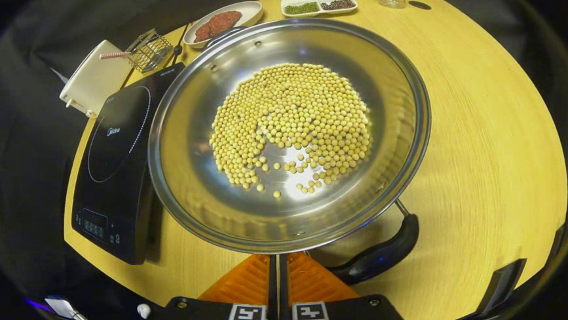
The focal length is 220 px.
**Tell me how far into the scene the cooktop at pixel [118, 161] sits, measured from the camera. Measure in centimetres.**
25.4 centimetres

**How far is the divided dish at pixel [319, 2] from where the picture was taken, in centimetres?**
33.6 centimetres

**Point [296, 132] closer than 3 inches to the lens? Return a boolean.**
False

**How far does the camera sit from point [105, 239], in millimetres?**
212 millimetres

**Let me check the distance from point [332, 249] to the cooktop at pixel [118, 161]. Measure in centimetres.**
32.7 centimetres

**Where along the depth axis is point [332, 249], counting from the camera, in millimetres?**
186 millimetres

